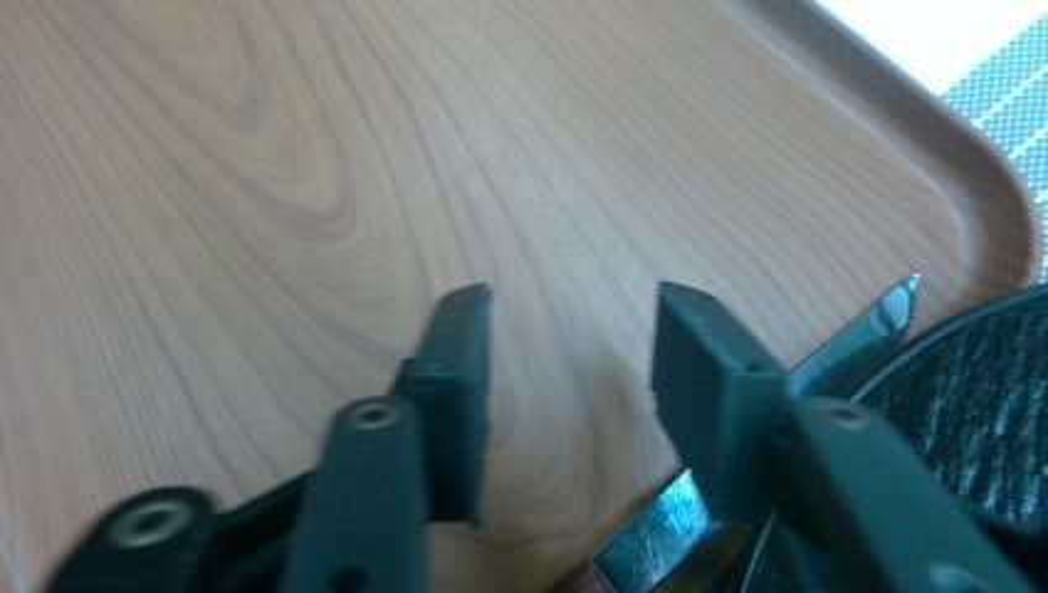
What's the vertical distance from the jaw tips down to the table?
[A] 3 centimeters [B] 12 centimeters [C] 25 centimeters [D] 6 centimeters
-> [A]
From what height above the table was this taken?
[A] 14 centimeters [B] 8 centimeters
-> [A]
